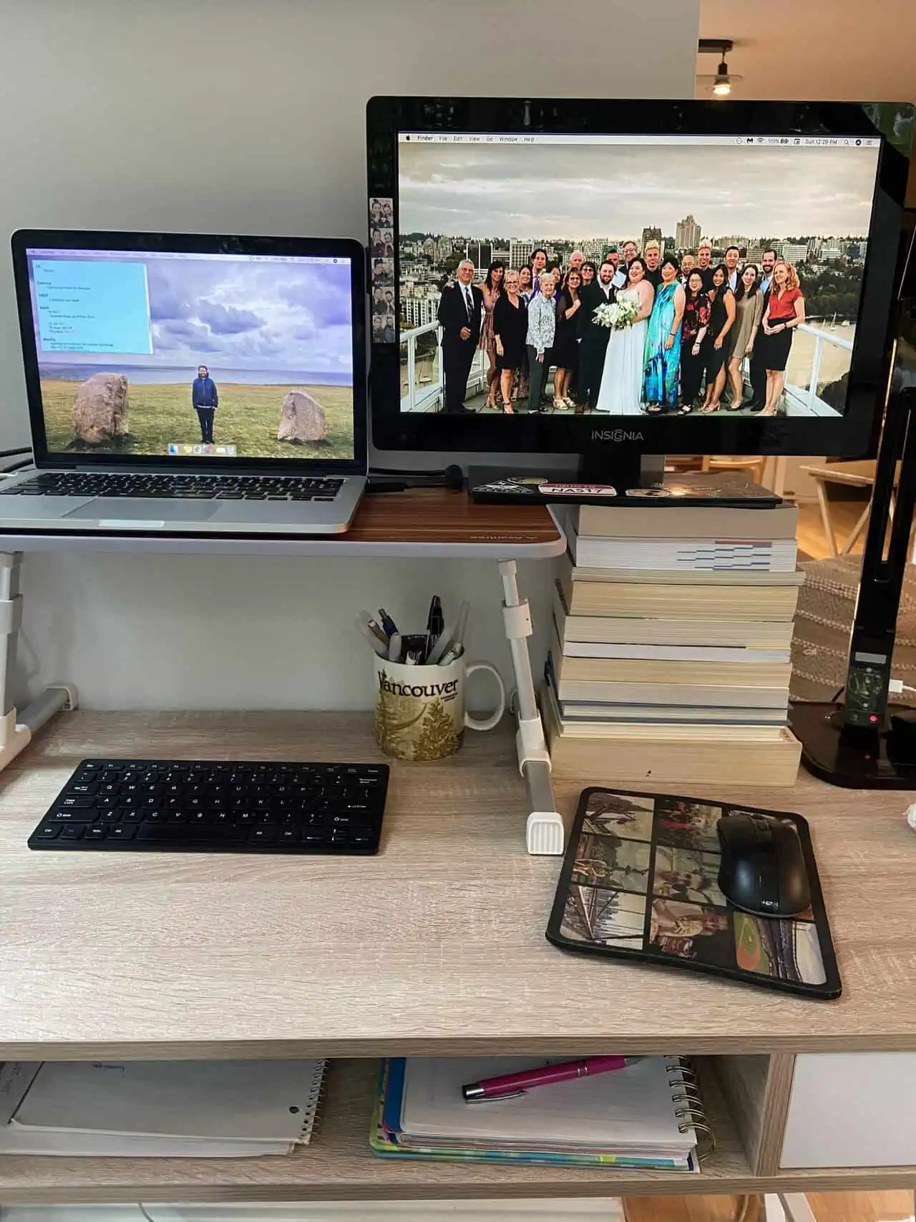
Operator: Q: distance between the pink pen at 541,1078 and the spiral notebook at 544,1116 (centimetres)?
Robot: Approximately 2.8 centimetres
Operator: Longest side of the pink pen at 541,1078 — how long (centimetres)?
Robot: Approximately 13.9 centimetres
